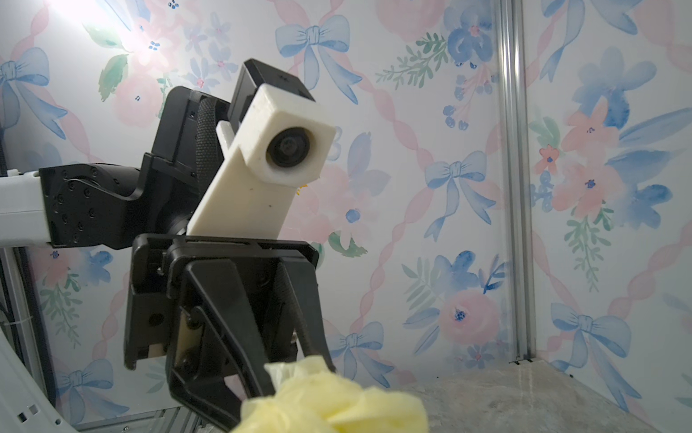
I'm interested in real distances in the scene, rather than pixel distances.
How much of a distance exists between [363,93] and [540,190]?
1.320 feet

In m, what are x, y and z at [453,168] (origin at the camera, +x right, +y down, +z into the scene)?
(0.221, -0.092, 0.668)

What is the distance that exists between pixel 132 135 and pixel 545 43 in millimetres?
779

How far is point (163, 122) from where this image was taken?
199mm

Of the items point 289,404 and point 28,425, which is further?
point 28,425

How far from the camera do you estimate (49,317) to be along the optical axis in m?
0.51

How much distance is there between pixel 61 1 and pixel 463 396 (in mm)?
958

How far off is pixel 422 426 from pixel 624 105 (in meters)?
0.62

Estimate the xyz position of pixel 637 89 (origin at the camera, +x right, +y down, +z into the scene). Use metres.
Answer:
(0.418, -0.170, 0.492)

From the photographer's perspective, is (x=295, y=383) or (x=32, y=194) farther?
(x=32, y=194)

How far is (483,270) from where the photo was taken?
2.297ft

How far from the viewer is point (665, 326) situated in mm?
476

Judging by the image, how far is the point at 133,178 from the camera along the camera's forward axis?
219 mm

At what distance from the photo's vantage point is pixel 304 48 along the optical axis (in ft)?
1.85

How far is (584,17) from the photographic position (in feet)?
1.81

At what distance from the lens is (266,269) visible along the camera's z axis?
0.493 ft

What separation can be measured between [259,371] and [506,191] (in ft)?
2.33

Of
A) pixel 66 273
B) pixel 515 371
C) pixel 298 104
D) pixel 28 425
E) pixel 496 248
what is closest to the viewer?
pixel 298 104

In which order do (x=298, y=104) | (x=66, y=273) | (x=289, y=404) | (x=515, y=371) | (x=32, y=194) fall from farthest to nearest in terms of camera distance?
(x=515, y=371)
(x=66, y=273)
(x=32, y=194)
(x=298, y=104)
(x=289, y=404)

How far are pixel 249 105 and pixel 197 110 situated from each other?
90 mm

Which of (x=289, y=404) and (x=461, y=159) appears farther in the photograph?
(x=461, y=159)

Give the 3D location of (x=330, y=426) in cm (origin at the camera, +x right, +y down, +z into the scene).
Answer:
(-0.4, 4.5, 6.7)

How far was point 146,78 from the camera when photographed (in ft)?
1.68
